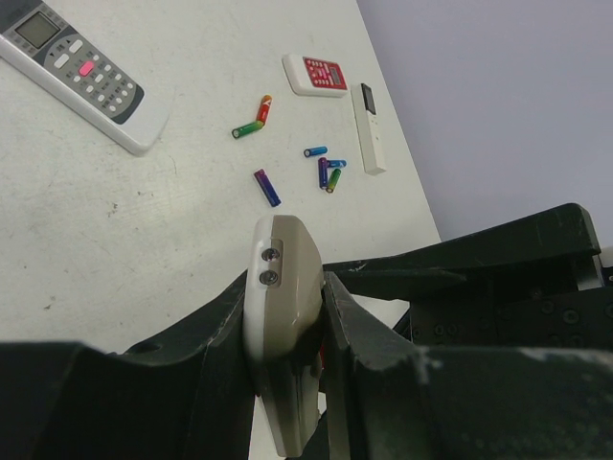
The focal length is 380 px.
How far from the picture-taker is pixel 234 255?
36.1cm

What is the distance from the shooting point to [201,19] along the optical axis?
0.40 m

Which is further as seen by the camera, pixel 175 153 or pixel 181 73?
pixel 181 73

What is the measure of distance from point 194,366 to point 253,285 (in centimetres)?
4.3

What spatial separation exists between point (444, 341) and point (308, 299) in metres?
0.12

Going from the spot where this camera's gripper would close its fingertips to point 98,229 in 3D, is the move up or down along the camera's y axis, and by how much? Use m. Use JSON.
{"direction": "up", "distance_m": 0.021}

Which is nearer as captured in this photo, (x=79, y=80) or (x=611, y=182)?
(x=79, y=80)

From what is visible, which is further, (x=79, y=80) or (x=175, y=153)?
(x=175, y=153)

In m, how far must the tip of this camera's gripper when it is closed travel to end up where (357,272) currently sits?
0.04

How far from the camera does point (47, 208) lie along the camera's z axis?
0.818ft

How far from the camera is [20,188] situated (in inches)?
9.45

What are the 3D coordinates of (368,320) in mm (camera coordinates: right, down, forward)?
(16, 21, 93)

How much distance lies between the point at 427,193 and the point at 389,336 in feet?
2.54

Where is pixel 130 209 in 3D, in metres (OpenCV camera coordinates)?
(-0.136, -0.019, 0.294)

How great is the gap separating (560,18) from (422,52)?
22.5 centimetres

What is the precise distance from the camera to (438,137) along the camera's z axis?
763mm

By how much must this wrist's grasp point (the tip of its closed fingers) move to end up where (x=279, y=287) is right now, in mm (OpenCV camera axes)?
(-2, -3, -48)

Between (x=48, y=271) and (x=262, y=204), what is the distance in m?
0.21

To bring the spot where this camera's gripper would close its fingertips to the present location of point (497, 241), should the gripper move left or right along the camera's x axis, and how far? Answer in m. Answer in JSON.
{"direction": "right", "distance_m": 0.091}

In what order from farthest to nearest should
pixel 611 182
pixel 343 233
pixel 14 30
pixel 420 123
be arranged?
pixel 420 123 > pixel 611 182 > pixel 343 233 > pixel 14 30

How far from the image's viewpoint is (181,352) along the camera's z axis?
0.233 feet

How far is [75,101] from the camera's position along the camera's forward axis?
26.8 cm

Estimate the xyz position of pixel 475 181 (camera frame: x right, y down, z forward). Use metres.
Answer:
(0.341, -0.105, 0.747)

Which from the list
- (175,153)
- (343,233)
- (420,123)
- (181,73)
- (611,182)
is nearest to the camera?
(175,153)

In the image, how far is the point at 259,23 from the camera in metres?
0.48

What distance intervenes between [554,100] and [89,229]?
0.72 m

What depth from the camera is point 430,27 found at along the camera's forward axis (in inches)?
28.12
